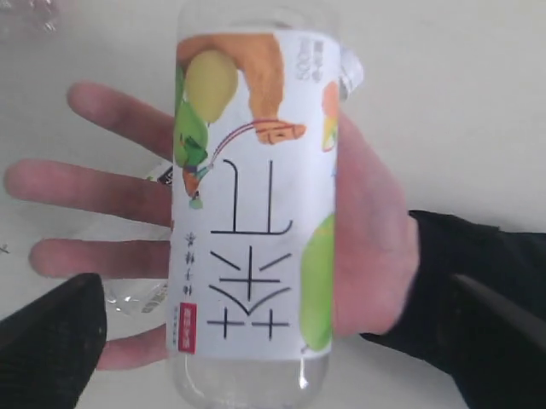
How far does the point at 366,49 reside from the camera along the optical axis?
12.22 inches

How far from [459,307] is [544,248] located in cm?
14.5

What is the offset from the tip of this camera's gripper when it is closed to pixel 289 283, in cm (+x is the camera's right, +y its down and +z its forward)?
(0.5, -0.6, -0.7)

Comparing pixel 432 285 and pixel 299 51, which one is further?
pixel 432 285

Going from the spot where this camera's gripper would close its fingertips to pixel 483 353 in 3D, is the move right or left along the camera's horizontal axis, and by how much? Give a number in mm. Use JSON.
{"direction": "right", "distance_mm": 50}

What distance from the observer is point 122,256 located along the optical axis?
161mm

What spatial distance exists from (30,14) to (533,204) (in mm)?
389

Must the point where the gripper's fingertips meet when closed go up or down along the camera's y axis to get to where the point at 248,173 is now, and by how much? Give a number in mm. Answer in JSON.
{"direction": "up", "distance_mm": 36}

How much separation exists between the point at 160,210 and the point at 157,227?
63mm

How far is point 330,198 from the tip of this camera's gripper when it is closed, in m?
0.034

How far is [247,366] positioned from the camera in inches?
4.49

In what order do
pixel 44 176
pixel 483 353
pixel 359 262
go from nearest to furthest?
pixel 483 353
pixel 44 176
pixel 359 262

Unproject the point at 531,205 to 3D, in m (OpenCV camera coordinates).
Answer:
(0.202, 0.014, 0.330)

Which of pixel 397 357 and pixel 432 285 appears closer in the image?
pixel 432 285

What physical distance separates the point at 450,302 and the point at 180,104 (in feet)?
0.299

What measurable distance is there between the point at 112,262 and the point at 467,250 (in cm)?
16.2

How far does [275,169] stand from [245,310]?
0.039m

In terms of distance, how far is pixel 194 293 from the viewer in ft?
0.375

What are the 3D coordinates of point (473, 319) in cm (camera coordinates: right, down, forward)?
(4.9, 3.2, 10.3)

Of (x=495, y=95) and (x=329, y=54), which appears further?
(x=495, y=95)

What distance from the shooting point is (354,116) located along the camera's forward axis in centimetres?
31.1

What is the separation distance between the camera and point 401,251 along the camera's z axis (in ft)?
0.588

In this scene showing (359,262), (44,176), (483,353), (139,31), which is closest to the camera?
(483,353)

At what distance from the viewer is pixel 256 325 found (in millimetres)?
112

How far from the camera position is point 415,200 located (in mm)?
318

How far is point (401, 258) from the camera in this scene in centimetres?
18.1

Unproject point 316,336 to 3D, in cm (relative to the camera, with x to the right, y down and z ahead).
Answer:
(1.2, 4.1, 11.8)
